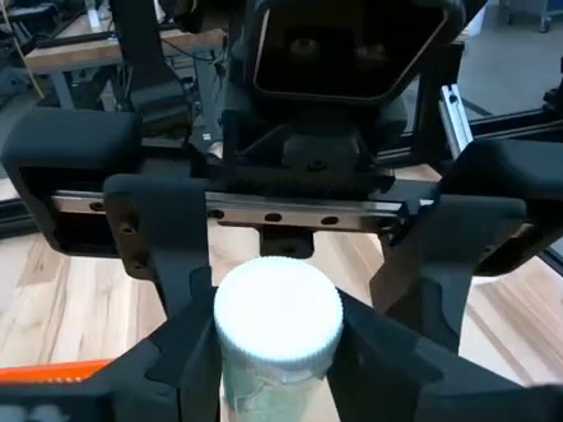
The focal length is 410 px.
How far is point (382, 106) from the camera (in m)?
0.131
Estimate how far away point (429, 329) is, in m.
0.115
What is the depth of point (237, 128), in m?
0.131
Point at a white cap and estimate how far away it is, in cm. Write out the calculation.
Position in the image: (278, 304)
Endpoints: (214, 301), (341, 320)
Size in pixels = √((341 - 214)² + (320 - 301)²) = 128 px
True size ≈ 2.7 cm
Depth = focal length × true size / size in pixels = 410 × 2.7 / 128 = 8.6 cm
